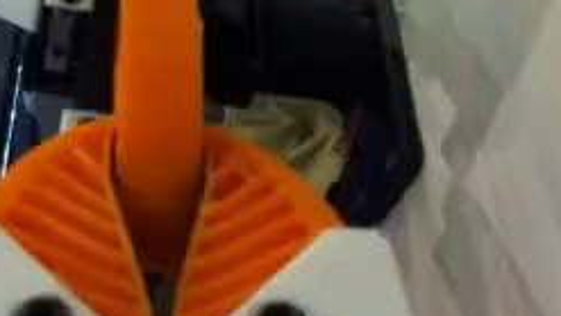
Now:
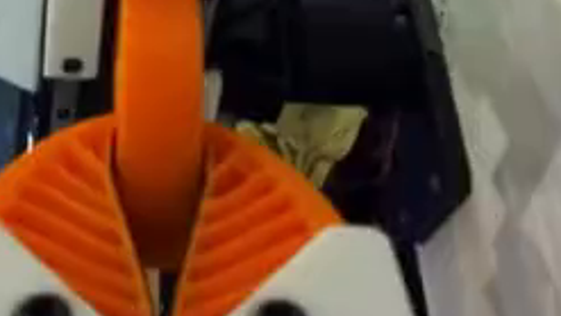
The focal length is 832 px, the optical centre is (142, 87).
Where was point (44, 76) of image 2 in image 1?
[43, 6]
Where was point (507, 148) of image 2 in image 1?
[454, 120]
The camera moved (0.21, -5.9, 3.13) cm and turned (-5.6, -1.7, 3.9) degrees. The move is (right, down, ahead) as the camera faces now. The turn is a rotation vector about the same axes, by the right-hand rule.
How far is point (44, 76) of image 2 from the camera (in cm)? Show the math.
In image 1: (43, 6)
Lens distortion: small
Corrected for the turn = (43, 6) rotated by (5.6, 1.7, -3.9) degrees = (59, -70)
Shift in y = -70 - 76 = -146 px
Pixels from centre = -70 - 87 = -157 px
Depth = (focal length * move down - pixels from centre * move ahead) / shift = (832 * (-5.9) - (-157) * 3.13) / (-146) = (-4908.8 - (-491.41)) / (-146) = -4417.39 / (-146) = 30.3 cm
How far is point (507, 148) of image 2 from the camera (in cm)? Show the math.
In image 1: (454, 120)
Lens distortion: small
Corrected for the turn = (454, 120) rotated by (5.6, 1.7, -3.9) degrees = (482, 16)
Shift in y = 16 - 148 = -132 px
Pixels from centre = 16 - 87 = -71 px
Depth = (focal length * move down - pixels from centre * move ahead) / shift = (832 * (-5.9) - (-71) * 3.13) / (-132) = (-4908.8 - (-222.23)) / (-132) = -4686.57 / (-132) = 35.5 cm
